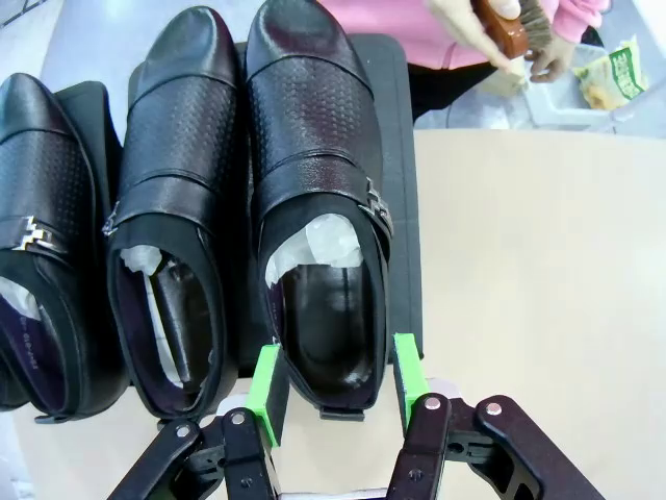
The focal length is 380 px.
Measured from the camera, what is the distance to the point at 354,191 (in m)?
0.170

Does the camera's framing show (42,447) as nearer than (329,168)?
No

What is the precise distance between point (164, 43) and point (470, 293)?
0.346m

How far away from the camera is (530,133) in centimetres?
37.7

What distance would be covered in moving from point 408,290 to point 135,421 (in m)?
0.301

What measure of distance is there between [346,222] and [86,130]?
8.80 inches

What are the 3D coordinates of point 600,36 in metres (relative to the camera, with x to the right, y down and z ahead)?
(1.391, -1.139, 1.369)

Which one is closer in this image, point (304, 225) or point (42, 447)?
point (304, 225)

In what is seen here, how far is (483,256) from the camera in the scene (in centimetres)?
36.0

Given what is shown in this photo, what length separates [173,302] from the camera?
0.753 feet

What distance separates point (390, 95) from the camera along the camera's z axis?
0.255 meters

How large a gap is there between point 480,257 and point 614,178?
23.2cm

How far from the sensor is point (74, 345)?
19.1cm

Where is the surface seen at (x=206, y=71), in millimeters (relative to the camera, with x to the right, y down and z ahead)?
(-80, -116, 210)

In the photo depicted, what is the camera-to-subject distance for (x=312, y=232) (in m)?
0.168

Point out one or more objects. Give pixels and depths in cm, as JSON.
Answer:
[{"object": "black stand", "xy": [401, 156], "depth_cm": 26.3}, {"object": "small reddish-brown brush", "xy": [501, 25], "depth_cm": 23.9}]

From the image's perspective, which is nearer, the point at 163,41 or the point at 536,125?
the point at 163,41

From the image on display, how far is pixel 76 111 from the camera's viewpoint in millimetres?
234
